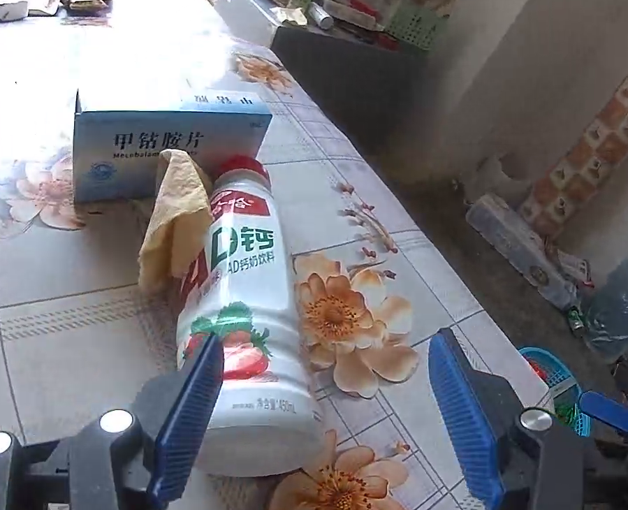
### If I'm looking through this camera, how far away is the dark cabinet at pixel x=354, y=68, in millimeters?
1081 millimeters

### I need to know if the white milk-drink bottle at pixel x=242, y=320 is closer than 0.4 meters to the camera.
Yes

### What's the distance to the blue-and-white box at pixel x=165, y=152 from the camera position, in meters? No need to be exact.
0.22 meters

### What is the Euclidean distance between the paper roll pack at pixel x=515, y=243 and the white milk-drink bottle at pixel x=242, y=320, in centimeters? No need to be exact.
140 centimeters

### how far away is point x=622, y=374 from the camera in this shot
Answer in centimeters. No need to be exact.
19 centimeters

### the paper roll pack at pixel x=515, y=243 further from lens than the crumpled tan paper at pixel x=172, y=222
Yes

